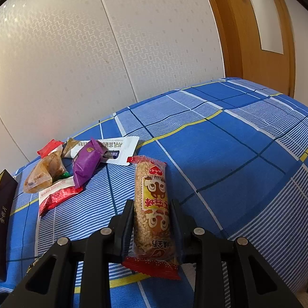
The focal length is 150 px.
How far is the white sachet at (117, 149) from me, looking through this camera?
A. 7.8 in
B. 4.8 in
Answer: A. 7.8 in
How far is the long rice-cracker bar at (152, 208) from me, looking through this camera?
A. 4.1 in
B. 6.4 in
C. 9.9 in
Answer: A. 4.1 in
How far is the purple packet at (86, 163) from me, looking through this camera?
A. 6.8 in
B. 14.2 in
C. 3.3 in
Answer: A. 6.8 in
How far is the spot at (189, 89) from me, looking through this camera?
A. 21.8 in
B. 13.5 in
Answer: B. 13.5 in
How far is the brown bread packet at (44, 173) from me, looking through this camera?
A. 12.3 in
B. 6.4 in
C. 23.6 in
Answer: B. 6.4 in
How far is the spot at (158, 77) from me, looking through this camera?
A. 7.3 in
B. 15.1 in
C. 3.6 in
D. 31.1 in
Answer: B. 15.1 in
